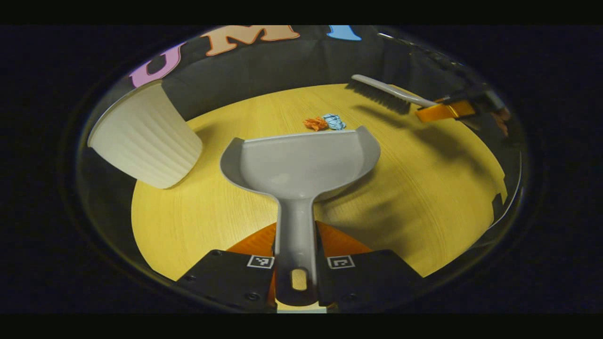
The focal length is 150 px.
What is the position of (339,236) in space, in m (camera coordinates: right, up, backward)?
(0.029, -0.058, -0.102)

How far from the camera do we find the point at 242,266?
0.060 m

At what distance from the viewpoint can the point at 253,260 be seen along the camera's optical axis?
68 millimetres

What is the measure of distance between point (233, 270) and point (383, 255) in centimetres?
8.5

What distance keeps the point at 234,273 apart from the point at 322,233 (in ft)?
0.245

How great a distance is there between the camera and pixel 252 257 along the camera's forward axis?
0.071 metres

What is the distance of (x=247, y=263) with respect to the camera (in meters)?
0.064

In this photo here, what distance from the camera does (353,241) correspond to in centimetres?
9.4

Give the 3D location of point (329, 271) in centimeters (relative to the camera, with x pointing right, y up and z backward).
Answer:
(1.4, -5.8, -5.8)

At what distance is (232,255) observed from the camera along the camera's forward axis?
7.0 cm

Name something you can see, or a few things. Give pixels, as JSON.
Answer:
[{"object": "trash", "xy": [325, 123]}, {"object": "dustpan", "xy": [301, 160]}]

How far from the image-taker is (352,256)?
0.228ft

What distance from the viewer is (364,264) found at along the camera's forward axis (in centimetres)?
6.0
